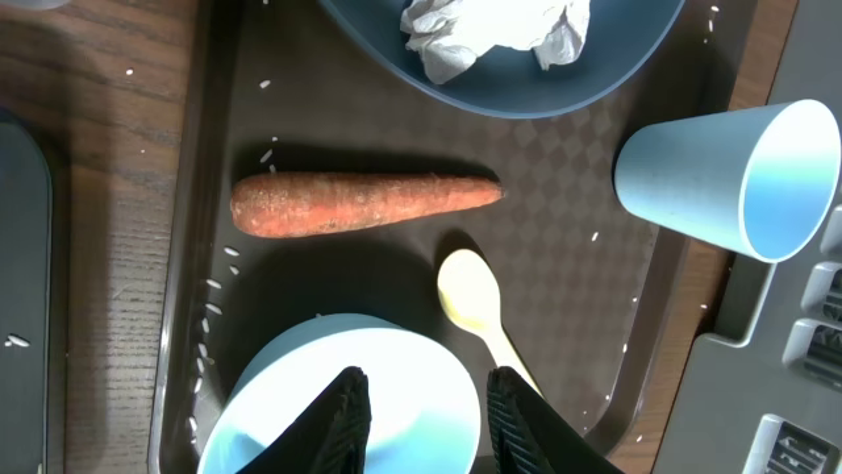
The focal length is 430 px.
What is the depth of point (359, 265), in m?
0.210
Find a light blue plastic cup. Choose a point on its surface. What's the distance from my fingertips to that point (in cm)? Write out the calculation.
Where the fingertips would meet: at (420, 389), depth ≈ 9.5 cm
Light blue plastic cup: at (726, 175), depth ≈ 18.9 cm
Forward = object depth - fingertip depth = 18.9 - 9.5 = 9.4 cm
Right of the fingertips ≈ 13.6 cm
Down from the fingertips ≈ -6.1 cm
Straight-line distance = √(forward² + right² + down²) = √(9.4² + 13.6² + (-6.1)²) = 17.6 cm
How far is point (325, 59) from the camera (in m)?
0.184
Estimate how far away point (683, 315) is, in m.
0.327
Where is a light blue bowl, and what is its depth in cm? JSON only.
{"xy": [504, 90], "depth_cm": 18.9}
